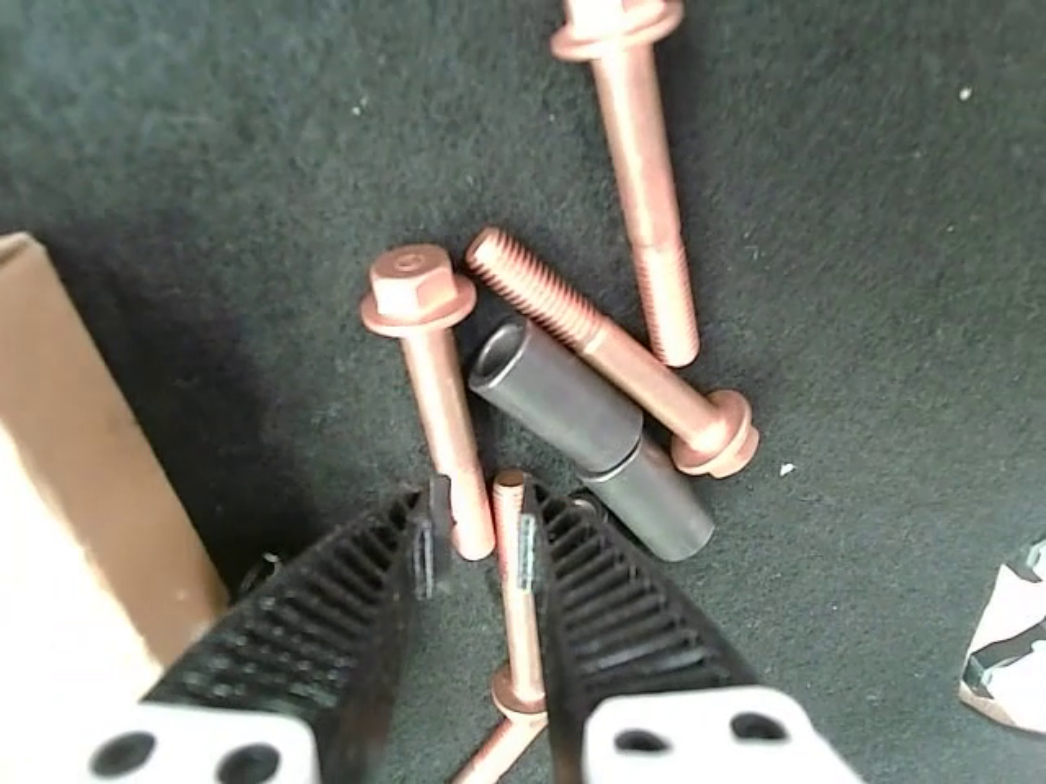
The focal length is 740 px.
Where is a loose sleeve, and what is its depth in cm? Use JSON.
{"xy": [554, 387], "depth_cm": 16.2}
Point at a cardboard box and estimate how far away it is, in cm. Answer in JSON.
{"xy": [66, 443], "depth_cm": 14.0}
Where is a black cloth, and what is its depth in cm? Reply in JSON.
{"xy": [850, 211], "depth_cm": 16.7}
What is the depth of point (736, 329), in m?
0.178
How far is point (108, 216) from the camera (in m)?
0.142
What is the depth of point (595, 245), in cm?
16.2
